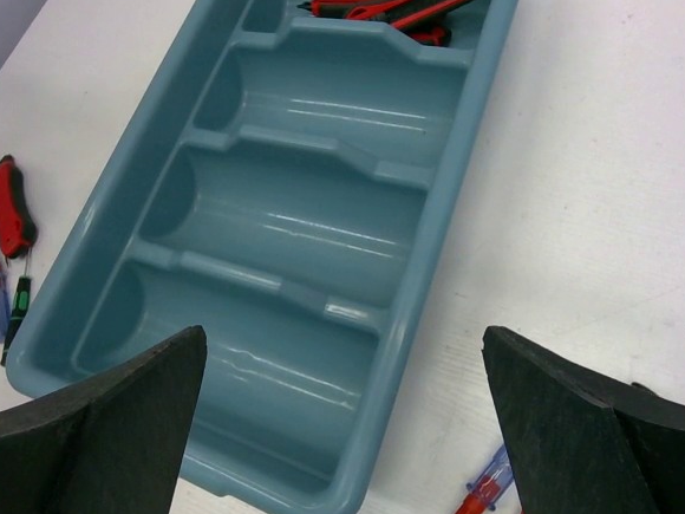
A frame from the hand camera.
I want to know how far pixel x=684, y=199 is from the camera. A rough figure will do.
Roughly 36 cm
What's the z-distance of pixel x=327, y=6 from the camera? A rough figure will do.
Roughly 48 cm
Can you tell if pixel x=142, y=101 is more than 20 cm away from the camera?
Yes
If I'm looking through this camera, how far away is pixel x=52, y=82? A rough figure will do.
Roughly 61 cm
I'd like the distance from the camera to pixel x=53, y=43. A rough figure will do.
Roughly 64 cm
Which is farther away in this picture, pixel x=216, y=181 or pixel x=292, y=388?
Pixel x=216, y=181
